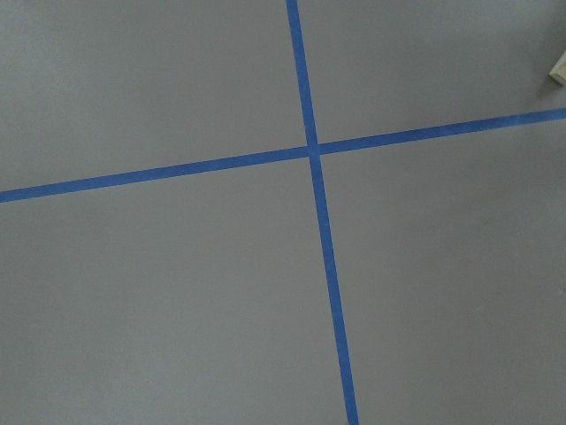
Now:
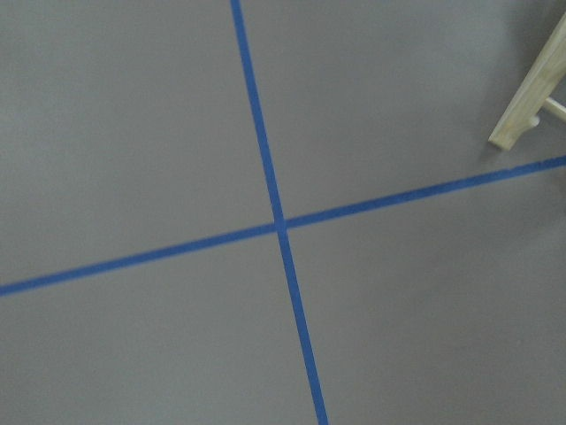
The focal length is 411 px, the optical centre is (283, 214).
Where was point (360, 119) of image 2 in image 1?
[410, 39]
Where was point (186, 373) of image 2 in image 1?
[200, 301]
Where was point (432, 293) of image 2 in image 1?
[471, 236]
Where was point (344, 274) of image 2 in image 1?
[378, 208]
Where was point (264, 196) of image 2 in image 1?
[298, 116]
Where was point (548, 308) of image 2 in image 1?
out of view
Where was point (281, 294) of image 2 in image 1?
[309, 225]
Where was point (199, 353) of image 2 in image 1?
[216, 282]
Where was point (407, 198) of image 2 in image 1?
[454, 131]
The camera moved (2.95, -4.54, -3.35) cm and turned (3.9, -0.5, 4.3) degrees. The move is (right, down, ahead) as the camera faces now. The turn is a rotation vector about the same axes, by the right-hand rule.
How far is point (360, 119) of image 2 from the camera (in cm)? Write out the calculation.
Same point in image 1: (410, 39)
Lens distortion: small
Without the rotation = (410, 39) rotated by (-3.9, 0.5, -4.3) degrees = (398, 62)
Shift in y = 62 - 119 = -57 px
Pixels from centre = 62 - 214 = -152 px
Depth = (focal length · move down - pixels from centre · move ahead) / shift = (411 · (-4.54) - (-152) · (-3.35)) / (-57) = (-1865.94 - 509.2) / (-57) = -2375.14 / (-57) = 41.7 cm
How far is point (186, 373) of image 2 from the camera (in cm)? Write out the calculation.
Same point in image 1: (200, 301)
Lens distortion: small
Without the rotation = (200, 301) rotated by (-3.9, 0.5, -4.3) degrees = (210, 336)
Shift in y = 336 - 373 = -37 px
Pixels from centre = 336 - 214 = 122 px
Depth = (focal length · move down - pixels from centre · move ahead) / shift = (411 · (-4.54) - 122 · (-3.35)) / (-37) = (-1865.94 - (-408.7)) / (-37) = -1457.24 / (-37) = 39.4 cm
